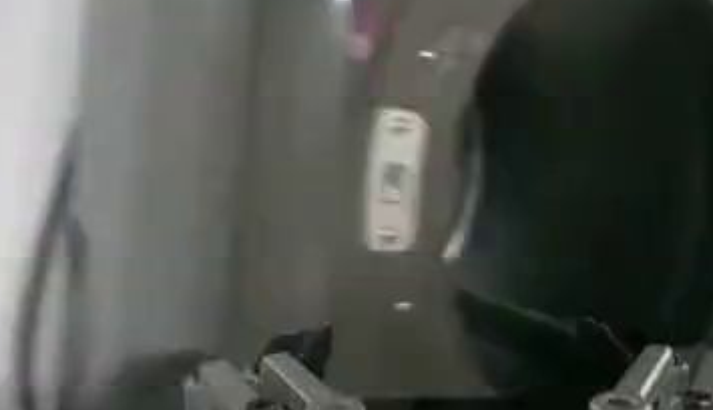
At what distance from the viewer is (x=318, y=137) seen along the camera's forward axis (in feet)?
1.183

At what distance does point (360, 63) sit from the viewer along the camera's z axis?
1.172 feet

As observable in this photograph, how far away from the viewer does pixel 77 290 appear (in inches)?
33.45

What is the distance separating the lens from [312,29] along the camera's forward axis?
35.0 cm

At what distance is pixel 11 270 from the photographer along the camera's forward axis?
82.3cm

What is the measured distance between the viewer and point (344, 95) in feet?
1.176

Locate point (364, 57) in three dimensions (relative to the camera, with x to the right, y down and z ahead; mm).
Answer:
(5, -80, 357)

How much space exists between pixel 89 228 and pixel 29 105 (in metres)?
0.157

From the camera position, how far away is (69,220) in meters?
0.838

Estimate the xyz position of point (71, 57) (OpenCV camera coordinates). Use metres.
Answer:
(-0.336, -0.176, 0.825)

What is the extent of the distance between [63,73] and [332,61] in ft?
1.908

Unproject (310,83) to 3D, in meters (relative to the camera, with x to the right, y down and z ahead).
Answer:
(-0.024, -0.065, 0.356)

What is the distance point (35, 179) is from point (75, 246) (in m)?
0.090

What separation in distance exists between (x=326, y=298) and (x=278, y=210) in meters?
0.055

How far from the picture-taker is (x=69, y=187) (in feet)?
2.737

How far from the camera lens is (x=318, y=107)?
358mm
